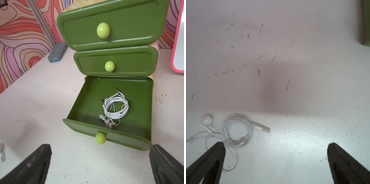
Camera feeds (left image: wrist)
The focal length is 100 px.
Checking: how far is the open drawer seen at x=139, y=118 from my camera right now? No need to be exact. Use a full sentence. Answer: The open drawer seen at x=139, y=118 lies at roughly 11 inches from the camera.
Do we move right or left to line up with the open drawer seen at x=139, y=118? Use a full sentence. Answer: To center on the open drawer seen at x=139, y=118, the arm must translate right.
